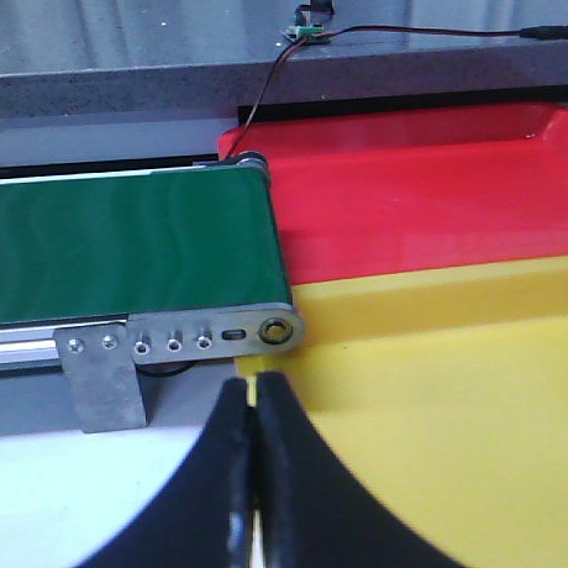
### What is the remaining forward travel for the fingers to reach the yellow tray at (479, 392)? Roughly is fine.
Roughly 178 millimetres

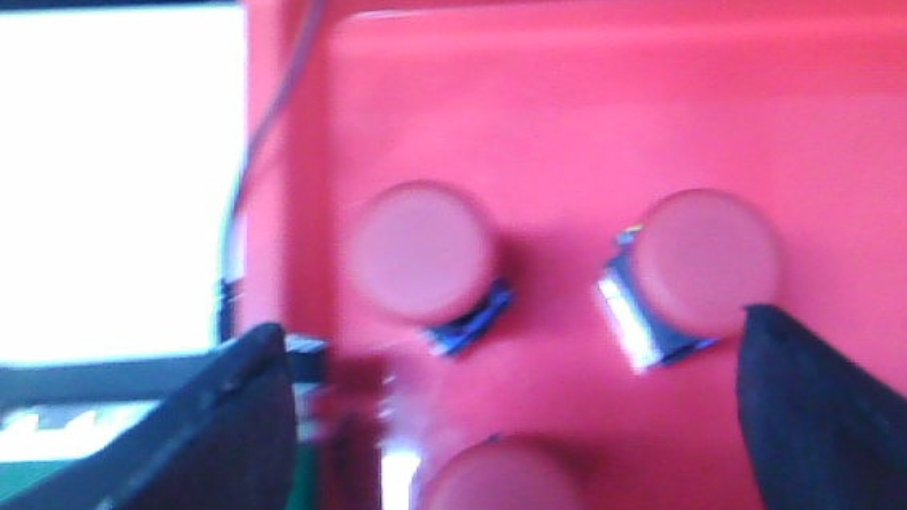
### What is the remaining forward travel for the fingers to reach the red plastic tray at (824, 66)? Roughly is fine.
Roughly 198 millimetres

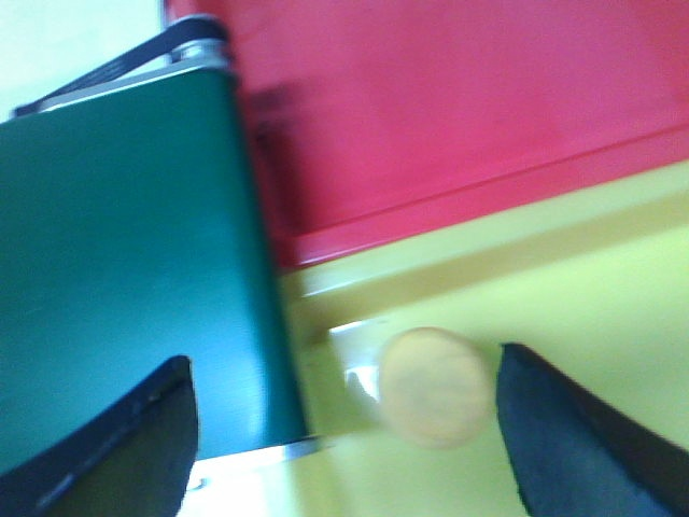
### What is the remaining forward travel for the fingers to reach the yellow tray at (577, 275)? Roughly is fine.
Roughly 129 millimetres

